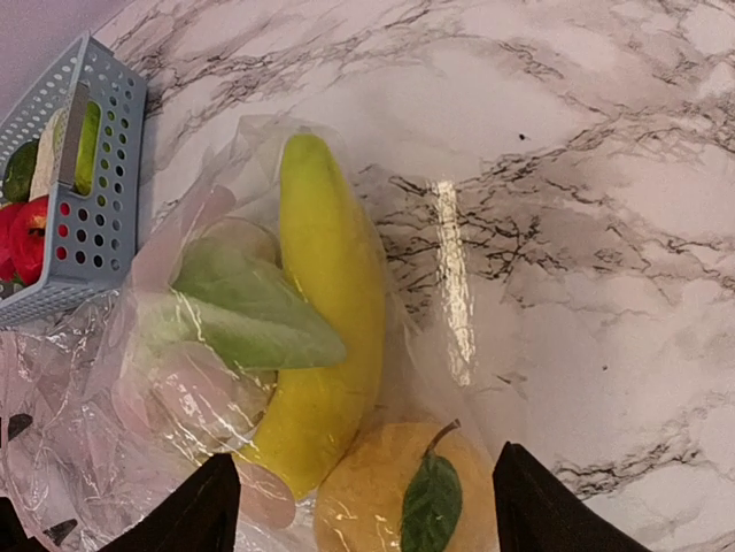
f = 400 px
Question: How far away from the viewer does the spot at pixel (628, 510) sit?
Options: 8.1 cm | 13.6 cm | 4.8 cm
Answer: 13.6 cm

Question: Find out if the spot at pixel (651, 432) is farther than 30 cm from the camera
Options: No | Yes
Answer: No

Question: What's the extra depth of the spot at pixel (118, 78) beyond the spot at pixel (595, 274)?
Options: 4.7 cm | 20.4 cm | 9.8 cm
Answer: 9.8 cm

Question: Camera distance of the spot at pixel (252, 147)?
Options: 23.9 cm | 15.5 cm | 57.1 cm | 37.0 cm
Answer: 23.9 cm

Question: What's the distance from my viewpoint to the spot at pixel (94, 345)?
Options: 15.8 cm | 27.6 cm | 48.2 cm | 84.0 cm
Answer: 27.6 cm

Question: What distance separates the spot at pixel (464, 148) from the camera?
Options: 11.1 cm | 19.1 cm
Answer: 19.1 cm

Question: How far is the spot at pixel (628, 510) from the spot at pixel (464, 148)?
Options: 11.2 cm | 6.3 cm | 20.1 cm
Answer: 20.1 cm

